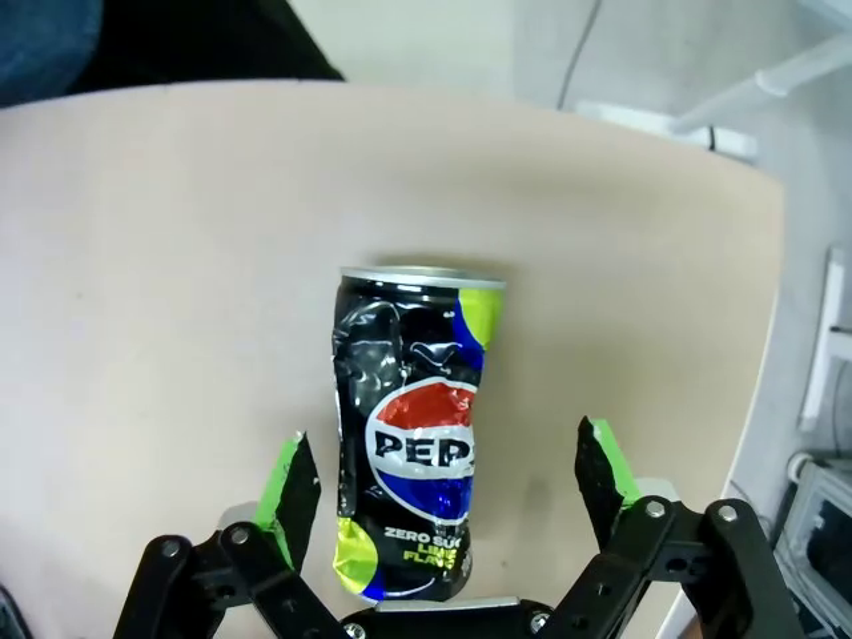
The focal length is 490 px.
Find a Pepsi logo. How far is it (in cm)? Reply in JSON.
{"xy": [418, 433], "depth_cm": 13.7}
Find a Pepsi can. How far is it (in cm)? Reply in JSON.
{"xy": [413, 333], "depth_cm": 13.2}
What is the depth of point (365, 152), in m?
0.171
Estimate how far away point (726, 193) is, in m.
0.164
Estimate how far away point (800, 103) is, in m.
0.938
